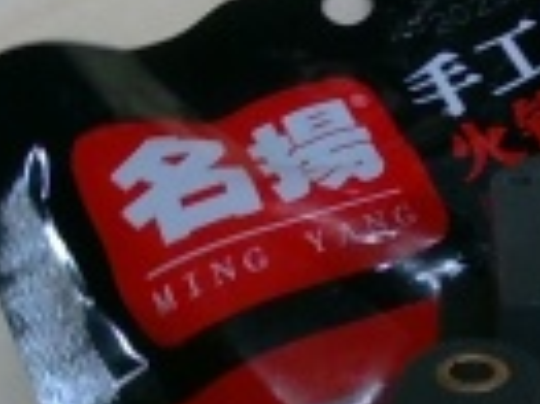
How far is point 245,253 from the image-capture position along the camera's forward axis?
10.2 centimetres

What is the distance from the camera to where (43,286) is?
0.11 m

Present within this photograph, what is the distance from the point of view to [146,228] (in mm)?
105

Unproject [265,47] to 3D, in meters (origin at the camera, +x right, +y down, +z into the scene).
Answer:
(0.000, -0.021, 0.124)

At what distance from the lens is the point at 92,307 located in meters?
0.10

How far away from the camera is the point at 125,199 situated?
4.19 inches

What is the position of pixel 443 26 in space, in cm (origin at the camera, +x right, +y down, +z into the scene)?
(2.3, -2.4, 11.9)

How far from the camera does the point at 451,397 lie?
68 mm

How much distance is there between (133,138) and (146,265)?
17mm

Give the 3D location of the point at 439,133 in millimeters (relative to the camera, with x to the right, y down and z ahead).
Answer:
(21, -9, 111)

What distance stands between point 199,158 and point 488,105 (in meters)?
0.04

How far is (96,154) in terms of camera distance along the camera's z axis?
0.363ft

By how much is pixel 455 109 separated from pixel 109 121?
0.04 meters

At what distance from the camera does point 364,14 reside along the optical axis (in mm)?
124

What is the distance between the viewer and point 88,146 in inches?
4.38
